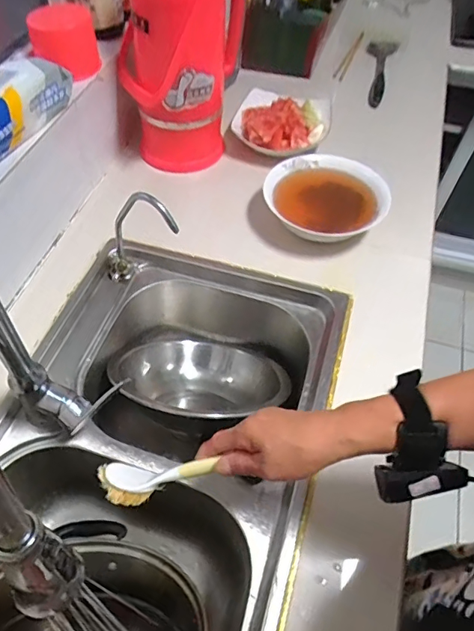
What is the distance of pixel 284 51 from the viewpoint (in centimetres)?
121.1

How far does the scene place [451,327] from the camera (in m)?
1.74

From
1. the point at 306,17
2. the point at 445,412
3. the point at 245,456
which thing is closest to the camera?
the point at 445,412

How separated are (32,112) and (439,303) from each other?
146.1cm

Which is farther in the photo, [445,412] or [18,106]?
[18,106]

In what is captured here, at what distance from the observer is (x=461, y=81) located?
1245 mm

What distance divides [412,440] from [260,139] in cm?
67.5

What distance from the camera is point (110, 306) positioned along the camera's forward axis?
72.2 cm

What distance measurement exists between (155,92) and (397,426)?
670 millimetres

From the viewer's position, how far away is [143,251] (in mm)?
769

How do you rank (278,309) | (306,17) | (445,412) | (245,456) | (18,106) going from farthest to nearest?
(306,17)
(278,309)
(18,106)
(245,456)
(445,412)

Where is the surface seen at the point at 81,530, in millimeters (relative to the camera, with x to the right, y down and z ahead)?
(-206, 285, 594)

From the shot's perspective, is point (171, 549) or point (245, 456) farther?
point (171, 549)

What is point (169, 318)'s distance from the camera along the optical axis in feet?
2.70

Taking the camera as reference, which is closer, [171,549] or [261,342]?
[171,549]

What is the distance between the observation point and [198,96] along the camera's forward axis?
81.7 centimetres

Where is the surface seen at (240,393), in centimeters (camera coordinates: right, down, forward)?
(0.4, 12.9, 77.2)

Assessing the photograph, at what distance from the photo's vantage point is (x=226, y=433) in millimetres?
451

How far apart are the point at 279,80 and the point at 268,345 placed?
2.133 feet

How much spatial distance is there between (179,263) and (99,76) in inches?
13.61

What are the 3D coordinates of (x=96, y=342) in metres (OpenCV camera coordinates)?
(-0.207, 0.041, 0.676)

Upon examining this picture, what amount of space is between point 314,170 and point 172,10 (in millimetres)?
334

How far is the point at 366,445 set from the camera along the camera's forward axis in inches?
15.68
